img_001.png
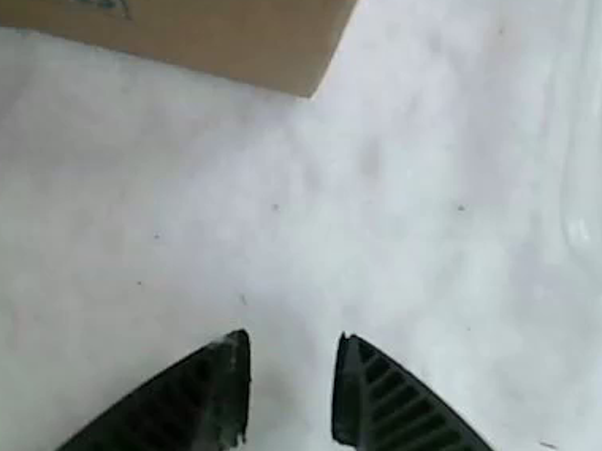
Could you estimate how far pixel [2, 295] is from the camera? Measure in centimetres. 17 centimeters
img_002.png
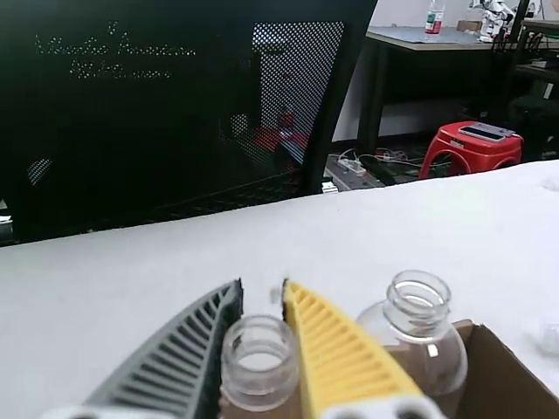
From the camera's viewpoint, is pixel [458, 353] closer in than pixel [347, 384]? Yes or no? no
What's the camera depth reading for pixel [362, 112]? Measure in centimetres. 240 centimeters
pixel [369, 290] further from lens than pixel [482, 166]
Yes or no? no
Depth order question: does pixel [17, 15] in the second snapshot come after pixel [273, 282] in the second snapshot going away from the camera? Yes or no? yes
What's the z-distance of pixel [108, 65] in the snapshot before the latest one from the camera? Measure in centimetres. 18 centimeters
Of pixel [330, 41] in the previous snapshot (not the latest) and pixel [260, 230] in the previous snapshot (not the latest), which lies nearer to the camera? pixel [330, 41] in the previous snapshot (not the latest)
